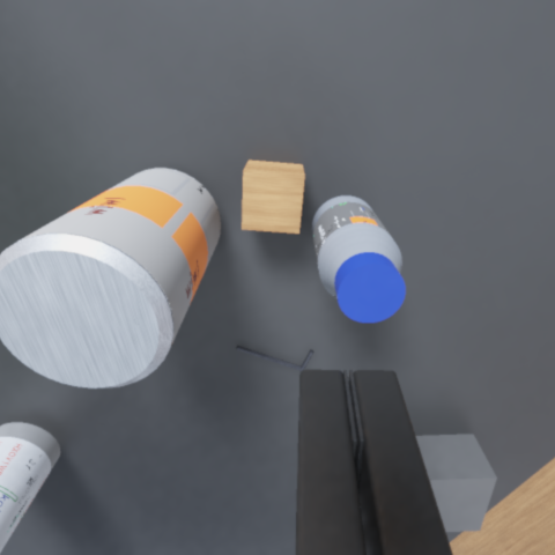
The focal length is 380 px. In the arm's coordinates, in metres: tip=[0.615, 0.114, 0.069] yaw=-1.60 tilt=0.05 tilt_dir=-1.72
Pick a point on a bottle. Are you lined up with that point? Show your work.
Bottle: pixel (357, 259)
Going straight down, the gripper lands at: (324, 284)
Offset right in the picture ≈ 0.012 m
Offset up in the picture ≈ 0.022 m
Picture right, in the arm's axes = (cos(yaw), sin(yaw)) = (cos(-1.60), sin(-1.60)) = (-0.029, -1.000)
Picture up, in the arm's axes = (-sin(yaw), cos(yaw)) = (1.000, -0.029)
Move = offset right * picture right + offset up * picture up = 0.012 * (-0.029, -1.000) + 0.022 * (1.000, -0.029) = (0.022, -0.013) m
Target = tip + move = (0.615, 0.114) + (0.022, -0.013) = (0.637, 0.101) m
Distance to move = sqrt(0.022^2 + (-0.013)^2) = 0.026 m
Lined up (within 0.02 m)? 0.026 >= 0.02, so no
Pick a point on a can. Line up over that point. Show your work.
Can: pixel (105, 281)
Going straight down, the gripper lands at: (324, 284)
Offset right in the picture ≈ -0.080 m
Offset up in the picture ≈ 0.034 m
Picture right, in the arm's axes = (cos(yaw), sin(yaw)) = (cos(-1.60), sin(-1.60)) = (-0.029, -1.000)
Picture up, in the arm's axes = (-sin(yaw), cos(yaw)) = (1.000, -0.029)
Move = offset right * picture right + offset up * picture up = -0.080 * (-0.029, -1.000) + 0.034 * (1.000, -0.029) = (0.036, 0.079) m
Target = tip + move = (0.615, 0.114) + (0.036, 0.079) = (0.651, 0.193) m
Distance to move = sqrt(0.036^2 + 0.079^2) = 0.087 m
Lined up before the move (within 0.02 m)? 0.087 >= 0.02, so no
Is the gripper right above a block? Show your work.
Block: pixel (458, 479)
Going straight down, the gripper lands at: (324, 284)
Offset right in the picture ≈ 0.112 m
Offset up in the picture ≈ -0.186 m
Picture right, in the arm's axes = (cos(yaw), sin(yaw)) = (cos(-1.60), sin(-1.60)) = (-0.029, -1.000)
Picture up, in the arm's axes = (-sin(yaw), cos(yaw)) = (1.000, -0.029)
Move = offset right * picture right + offset up * picture up = 0.112 * (-0.029, -1.000) + (-0.186) * (1.000, -0.029) = (-0.189, -0.107) m
Target = tip + move = (0.615, 0.114) + (-0.189, -0.107) = (0.426, 0.007) m
Distance to move = sqrt((-0.189)^2 + (-0.107)^2) = 0.217 m
Lined up (within 0.02 m)? 0.217 >= 0.02, so no
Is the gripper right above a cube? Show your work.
Cube: pixel (272, 197)
Going straight down, the gripper lands at: (324, 284)
Offset right in the picture ≈ -0.027 m
Offset up in the picture ≈ 0.038 m
Picture right, in the arm's axes = (cos(yaw), sin(yaw)) = (cos(-1.60), sin(-1.60)) = (-0.029, -1.000)
Picture up, in the arm's axes = (-sin(yaw), cos(yaw)) = (1.000, -0.029)
Move = offset right * picture right + offset up * picture up = -0.027 * (-0.029, -1.000) + 0.038 * (1.000, -0.029) = (0.039, 0.026) m
Target = tip + move = (0.615, 0.114) + (0.039, 0.026) = (0.654, 0.140) m
Distance to move = sqrt(0.039^2 + 0.026^2) = 0.047 m
Lined up (within 0.02 m)? 0.047 >= 0.02, so no
